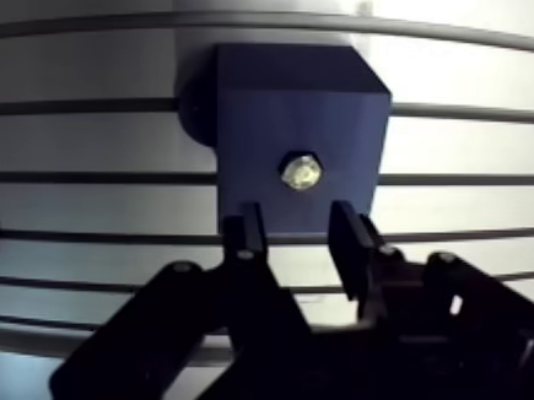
How far off is the blue block from whoever took this picture, in centimeters? Format: JSON
=> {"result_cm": 19}
Check whether the blue block measures more than 9.6 cm from side to side. Format: JSON
=> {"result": false}
